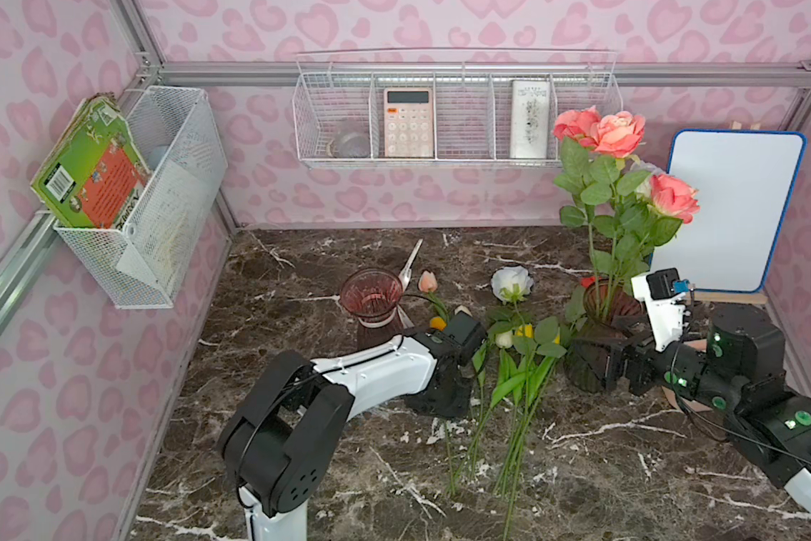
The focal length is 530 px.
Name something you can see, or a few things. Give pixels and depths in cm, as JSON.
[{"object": "white mesh side basket", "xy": [143, 263], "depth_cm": 73.5}, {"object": "white remote control", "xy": [530, 109], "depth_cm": 93.8}, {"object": "green red book", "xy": [91, 173], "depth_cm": 72.8}, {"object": "pink calculator", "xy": [408, 112], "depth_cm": 95.4}, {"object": "round metal tin", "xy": [350, 145], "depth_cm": 95.0}]
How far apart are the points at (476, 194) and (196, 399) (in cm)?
69.6
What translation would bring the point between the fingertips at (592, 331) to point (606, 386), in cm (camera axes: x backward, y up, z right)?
8.6, -5.5, -0.5
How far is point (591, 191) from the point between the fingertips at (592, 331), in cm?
19.8
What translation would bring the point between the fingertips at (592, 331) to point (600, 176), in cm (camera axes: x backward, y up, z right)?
-2.1, 21.4, 1.6
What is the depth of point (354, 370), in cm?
56.6
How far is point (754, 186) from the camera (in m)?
0.905
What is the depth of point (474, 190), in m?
1.202
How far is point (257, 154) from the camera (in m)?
1.127
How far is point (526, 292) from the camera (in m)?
1.085
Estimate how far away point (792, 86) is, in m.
1.005
